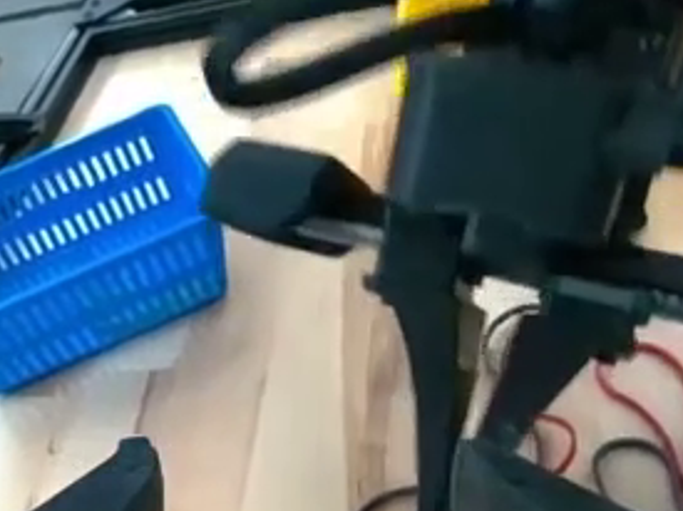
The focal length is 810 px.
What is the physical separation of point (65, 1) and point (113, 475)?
326.1cm

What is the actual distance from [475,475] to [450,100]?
0.100 metres

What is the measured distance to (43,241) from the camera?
42.9 cm

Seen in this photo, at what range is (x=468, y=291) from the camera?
24.0 cm

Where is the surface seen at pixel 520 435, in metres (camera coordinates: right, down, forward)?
(0.049, 0.051, 0.230)

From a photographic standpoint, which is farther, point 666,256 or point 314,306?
point 314,306

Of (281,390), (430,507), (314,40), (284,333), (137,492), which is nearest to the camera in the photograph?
(137,492)

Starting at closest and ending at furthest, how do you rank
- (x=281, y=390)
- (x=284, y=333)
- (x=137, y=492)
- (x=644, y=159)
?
(x=137, y=492) < (x=644, y=159) < (x=281, y=390) < (x=284, y=333)

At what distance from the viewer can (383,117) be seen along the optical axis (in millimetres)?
481

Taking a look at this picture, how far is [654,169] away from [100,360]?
278mm

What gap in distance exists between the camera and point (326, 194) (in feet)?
0.804

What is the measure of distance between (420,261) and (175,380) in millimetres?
169

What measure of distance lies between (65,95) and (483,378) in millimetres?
381

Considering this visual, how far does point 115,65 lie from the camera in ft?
1.973

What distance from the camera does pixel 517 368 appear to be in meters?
0.224

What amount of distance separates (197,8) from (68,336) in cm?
33.7

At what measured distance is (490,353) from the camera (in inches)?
13.24

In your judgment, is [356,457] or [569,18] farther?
[356,457]

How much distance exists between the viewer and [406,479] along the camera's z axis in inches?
11.70

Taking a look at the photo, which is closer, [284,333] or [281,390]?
[281,390]

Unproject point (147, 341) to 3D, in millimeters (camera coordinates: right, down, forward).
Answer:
(-93, 41, 377)

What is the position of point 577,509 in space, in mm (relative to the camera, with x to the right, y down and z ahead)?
(24, 26, 84)

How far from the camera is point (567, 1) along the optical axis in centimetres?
22.0
